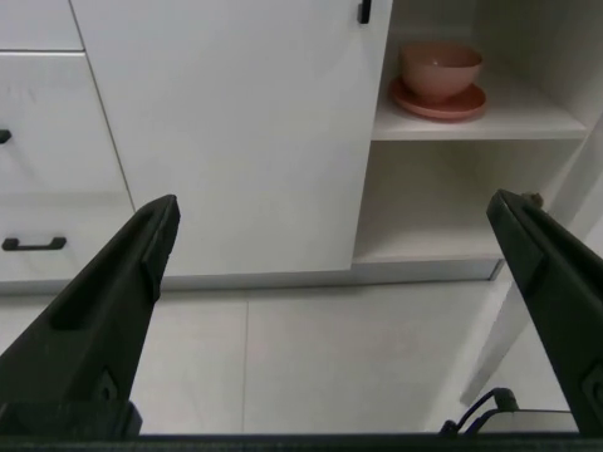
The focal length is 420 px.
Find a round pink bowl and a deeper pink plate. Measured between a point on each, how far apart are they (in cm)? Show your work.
Round pink bowl: pixel (444, 55), depth ≈ 76.4 cm
Deeper pink plate: pixel (461, 107), depth ≈ 69.8 cm
Offset across the image ≈ 11.6 cm
Depth offset = 76.4 − 69.8 = 6.6 cm
Total distance = √(offset across the image² + depth offset²) = √(11.6² + 6.6²) = 13.3 cm
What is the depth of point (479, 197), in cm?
97.0
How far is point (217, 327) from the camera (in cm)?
84.1
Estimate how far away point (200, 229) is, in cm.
72.8
